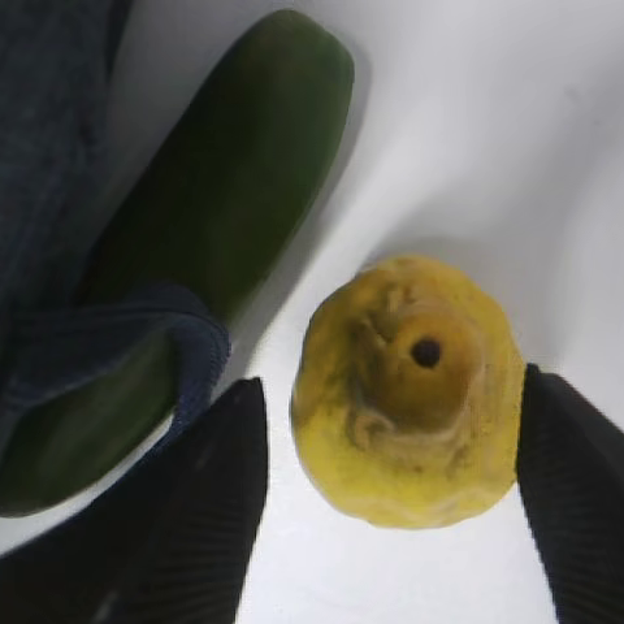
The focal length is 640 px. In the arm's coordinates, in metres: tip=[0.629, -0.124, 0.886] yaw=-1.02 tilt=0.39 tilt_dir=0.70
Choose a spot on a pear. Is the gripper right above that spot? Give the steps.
Pear: at (410, 410)
Going straight down, the gripper lands at: (398, 399)
Offset right in the picture ≈ 0.002 m
Offset up in the picture ≈ -0.002 m
Picture right, in the arm's axes = (cos(yaw), sin(yaw)) = (cos(-1.02), sin(-1.02)) = (0.523, -0.852)
Picture up, in the arm's axes = (-sin(yaw), cos(yaw)) = (0.852, 0.523)
Move = offset right × picture right + offset up × picture up = 0.002 × (0.523, -0.852) + (-0.002) × (0.852, 0.523) = (-0.001, -0.003) m
Goal = tip + move = (0.629, -0.124) + (-0.001, -0.003) = (0.628, -0.127) m
Length of the move = √((-0.001)² + (-0.003)²) = 0.003 m
Lined up (within 0.02 m)? 0.003 < 0.02, so yes
